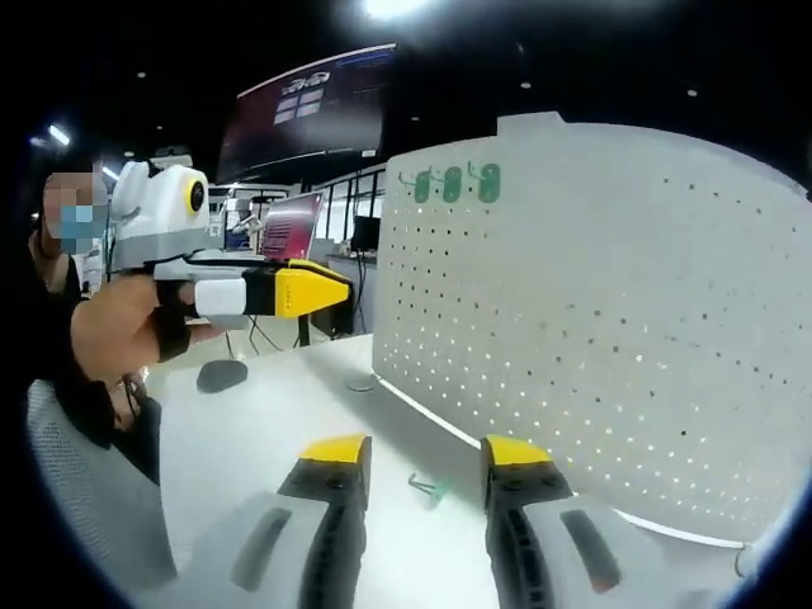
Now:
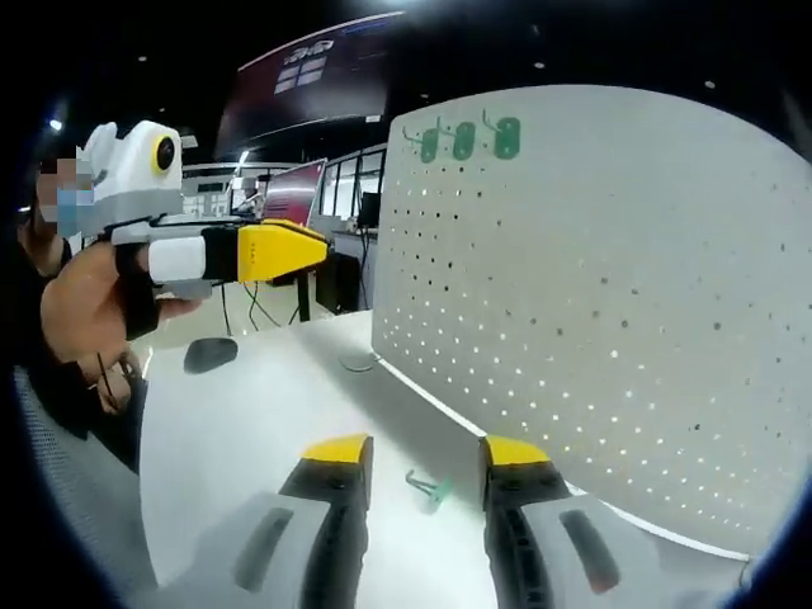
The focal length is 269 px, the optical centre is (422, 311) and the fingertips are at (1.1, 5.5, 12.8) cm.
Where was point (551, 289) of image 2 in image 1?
[529, 315]
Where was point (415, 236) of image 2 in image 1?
[410, 270]
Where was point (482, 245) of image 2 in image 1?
[471, 277]
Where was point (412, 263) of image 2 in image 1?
[409, 293]
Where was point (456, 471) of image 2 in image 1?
[452, 474]
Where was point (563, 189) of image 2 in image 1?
[539, 229]
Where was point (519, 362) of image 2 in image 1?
[504, 377]
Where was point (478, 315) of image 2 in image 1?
[468, 338]
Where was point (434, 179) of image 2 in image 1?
[426, 219]
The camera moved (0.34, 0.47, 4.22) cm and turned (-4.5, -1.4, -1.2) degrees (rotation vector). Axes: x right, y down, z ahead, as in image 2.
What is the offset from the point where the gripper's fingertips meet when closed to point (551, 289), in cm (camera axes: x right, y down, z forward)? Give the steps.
In image 1: (529, 315)
Lens distortion: too large to triangulate
Depth by eye: about 20.3 cm
Right of the camera: about 10.6 cm
Down from the camera: about -1.8 cm
From the fingertips = (right, down, depth) - fingertips = (10.6, -1.8, 20.3) - (1.1, 5.5, 12.8) = (9.5, -7.3, 7.5) cm
Between the fingers? no
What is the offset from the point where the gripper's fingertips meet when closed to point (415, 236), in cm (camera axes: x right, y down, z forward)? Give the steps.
In image 1: (410, 270)
Lens distortion: too large to triangulate
Depth by eye: about 31.2 cm
Right of the camera: about -0.8 cm
Down from the camera: about -9.0 cm
From the fingertips = (right, down, depth) - fingertips = (-0.8, -9.0, 31.2) - (1.1, 5.5, 12.8) = (-1.9, -14.5, 18.4) cm
Between the fingers? no
